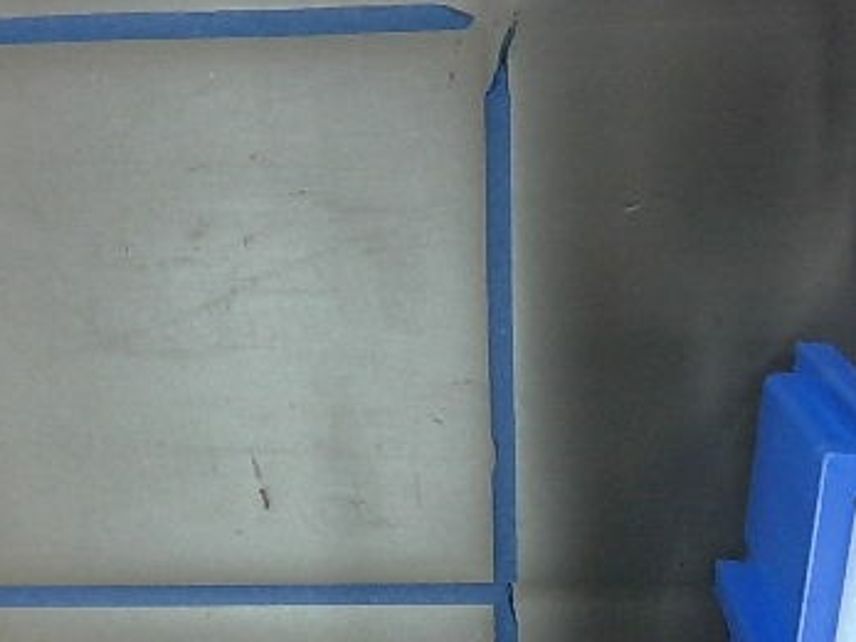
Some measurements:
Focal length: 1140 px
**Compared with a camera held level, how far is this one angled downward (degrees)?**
76

